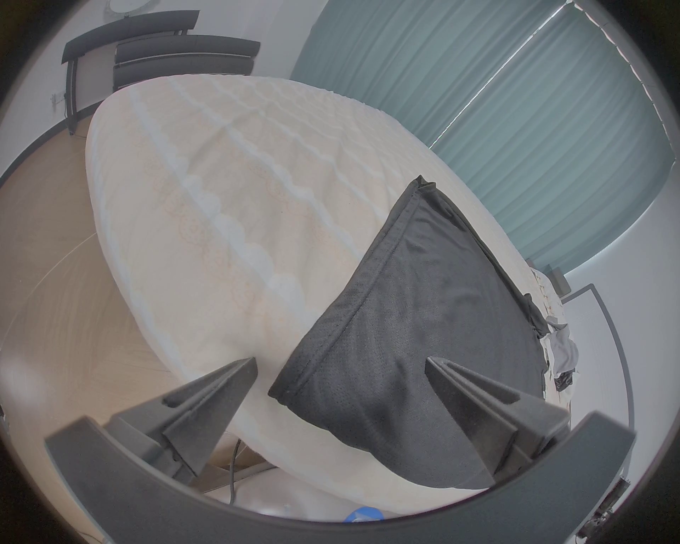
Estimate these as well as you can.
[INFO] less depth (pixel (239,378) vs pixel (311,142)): pixel (239,378)
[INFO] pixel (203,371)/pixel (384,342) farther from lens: pixel (384,342)
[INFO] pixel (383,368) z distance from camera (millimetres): 109
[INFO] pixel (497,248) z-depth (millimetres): 504
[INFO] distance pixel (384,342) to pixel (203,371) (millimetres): 110
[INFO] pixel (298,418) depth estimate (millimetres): 82
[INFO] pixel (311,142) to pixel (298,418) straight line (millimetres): 290
